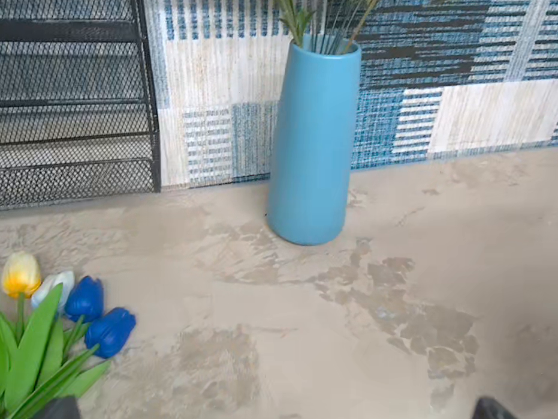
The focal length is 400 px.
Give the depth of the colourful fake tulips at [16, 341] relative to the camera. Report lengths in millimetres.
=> 353 mm
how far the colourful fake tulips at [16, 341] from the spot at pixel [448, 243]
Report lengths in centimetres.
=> 47.9 cm
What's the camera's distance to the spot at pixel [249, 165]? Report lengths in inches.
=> 24.4 in
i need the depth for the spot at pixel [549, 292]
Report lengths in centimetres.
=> 46.4 cm
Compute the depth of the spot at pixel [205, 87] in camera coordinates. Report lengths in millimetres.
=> 538 mm
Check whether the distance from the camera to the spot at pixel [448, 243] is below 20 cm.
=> nope
